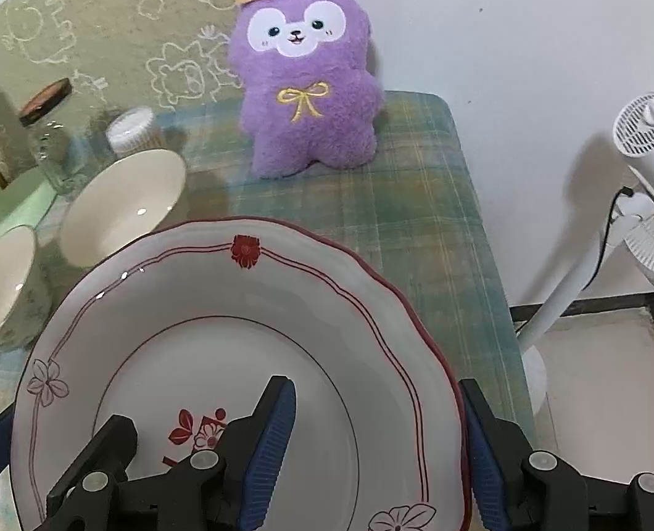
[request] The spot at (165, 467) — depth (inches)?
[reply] 4.7 in
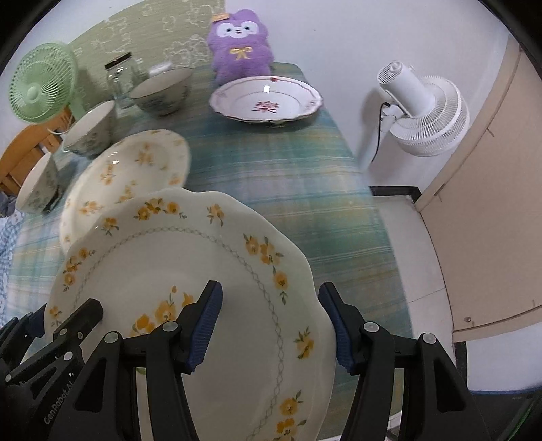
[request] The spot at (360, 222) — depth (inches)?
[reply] 8.0 in
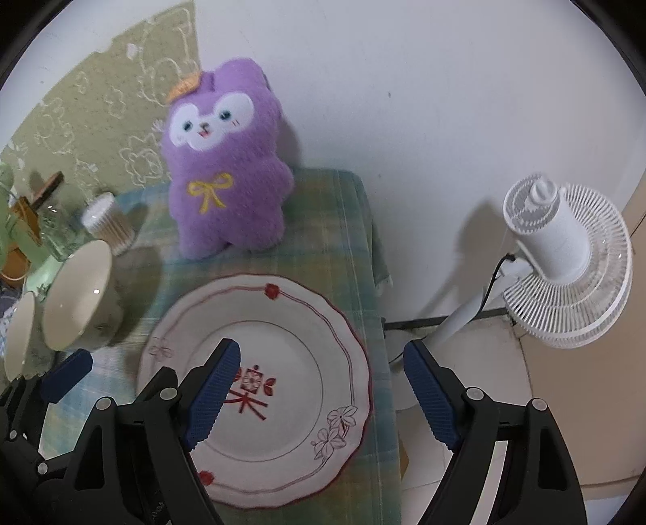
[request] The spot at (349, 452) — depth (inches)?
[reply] 4.8 in
